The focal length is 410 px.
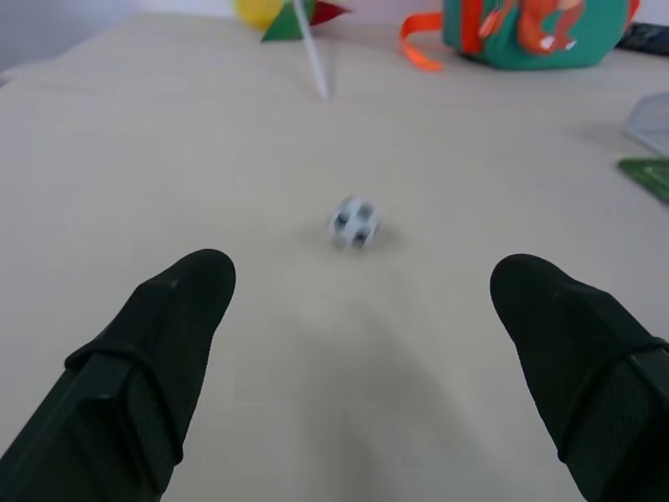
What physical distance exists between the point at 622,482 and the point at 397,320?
4.01 inches

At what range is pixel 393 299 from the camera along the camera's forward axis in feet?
0.559

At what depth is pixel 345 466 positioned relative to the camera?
0.365ft

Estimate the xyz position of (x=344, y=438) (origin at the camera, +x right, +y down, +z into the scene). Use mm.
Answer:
(3, 54, 118)

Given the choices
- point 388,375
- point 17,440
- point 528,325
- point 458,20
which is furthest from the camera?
point 458,20

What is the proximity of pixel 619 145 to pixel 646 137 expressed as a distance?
21 millimetres

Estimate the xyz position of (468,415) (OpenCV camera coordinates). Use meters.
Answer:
(0.043, 0.052, 0.131)

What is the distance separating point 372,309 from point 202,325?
0.293 ft

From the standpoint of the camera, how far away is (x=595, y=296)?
2.93 inches

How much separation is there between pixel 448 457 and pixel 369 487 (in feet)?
0.087

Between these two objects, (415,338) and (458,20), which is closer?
(415,338)

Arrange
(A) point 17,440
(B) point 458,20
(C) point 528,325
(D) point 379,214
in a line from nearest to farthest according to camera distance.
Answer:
(A) point 17,440 < (C) point 528,325 < (D) point 379,214 < (B) point 458,20

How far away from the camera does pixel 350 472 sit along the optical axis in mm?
110

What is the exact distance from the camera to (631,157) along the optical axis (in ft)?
0.930

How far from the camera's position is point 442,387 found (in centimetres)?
14.0

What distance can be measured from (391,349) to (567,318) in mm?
81

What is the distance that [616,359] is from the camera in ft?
0.205

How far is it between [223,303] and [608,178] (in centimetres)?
26.9

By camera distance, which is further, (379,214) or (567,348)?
(379,214)

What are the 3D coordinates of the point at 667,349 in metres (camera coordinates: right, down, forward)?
(0.056, 0.016, 0.068)

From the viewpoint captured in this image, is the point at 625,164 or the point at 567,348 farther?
the point at 625,164

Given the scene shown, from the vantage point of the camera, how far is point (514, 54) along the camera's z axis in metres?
0.440

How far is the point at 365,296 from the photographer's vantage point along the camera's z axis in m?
0.171
